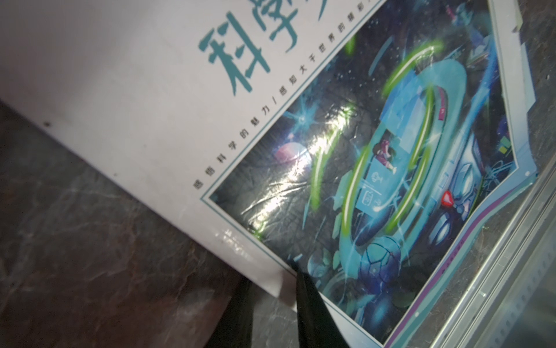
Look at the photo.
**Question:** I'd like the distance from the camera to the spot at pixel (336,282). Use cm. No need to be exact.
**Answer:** I'd say 11 centimeters.

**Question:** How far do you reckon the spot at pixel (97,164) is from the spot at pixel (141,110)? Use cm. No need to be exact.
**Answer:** I'd say 2 centimeters.

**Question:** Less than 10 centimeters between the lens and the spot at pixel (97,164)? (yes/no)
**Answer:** yes

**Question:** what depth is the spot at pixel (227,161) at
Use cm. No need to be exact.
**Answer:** I'd estimate 8 centimeters.

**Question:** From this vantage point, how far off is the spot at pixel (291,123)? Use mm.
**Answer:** Close to 84 millimeters.

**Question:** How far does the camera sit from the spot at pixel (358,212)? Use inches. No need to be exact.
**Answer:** Approximately 4 inches.

